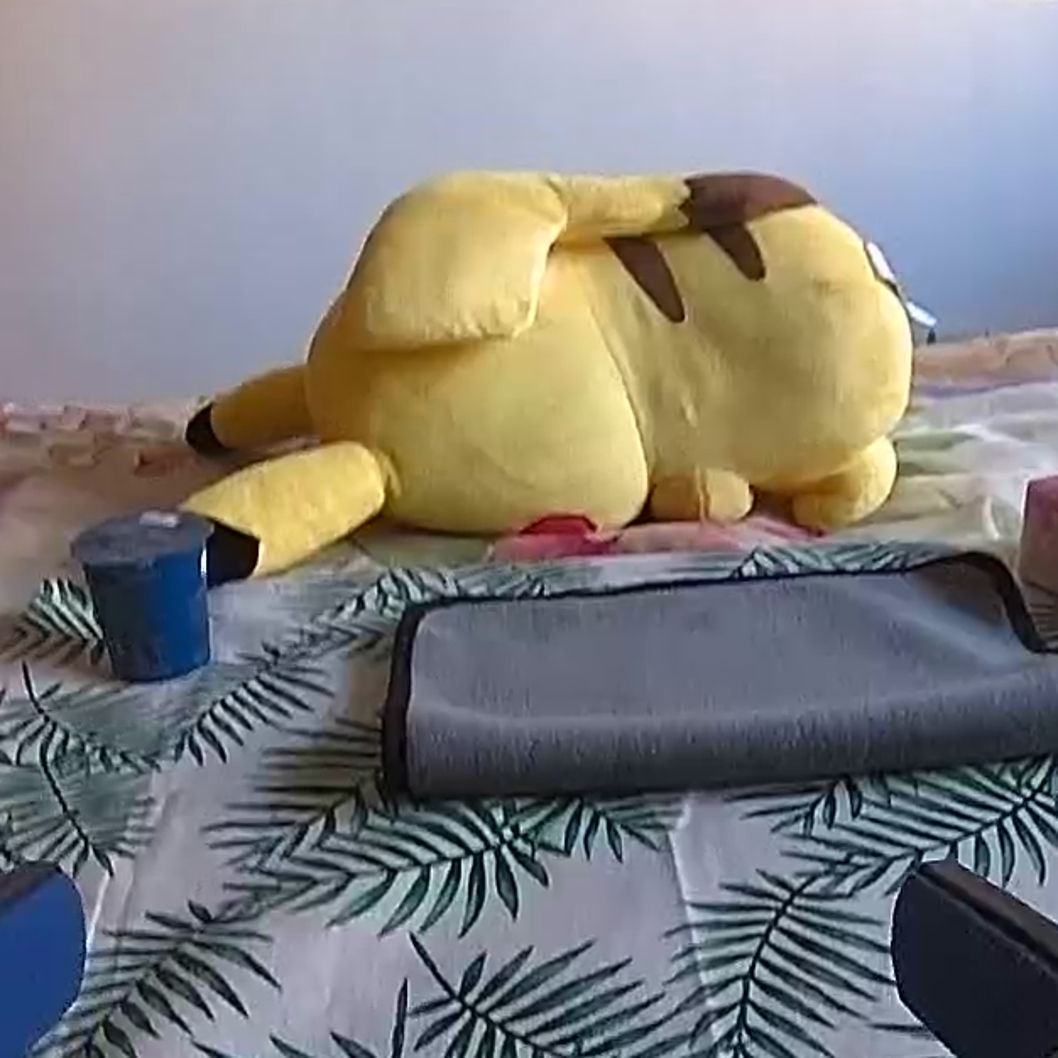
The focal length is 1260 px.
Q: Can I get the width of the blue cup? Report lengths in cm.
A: Something like 5.4 cm.
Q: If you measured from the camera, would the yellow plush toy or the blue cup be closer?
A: That would be the blue cup.
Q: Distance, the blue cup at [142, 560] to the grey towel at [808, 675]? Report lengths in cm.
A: I'd say 30.0 cm.
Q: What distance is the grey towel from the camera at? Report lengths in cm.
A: That's 52.7 cm.
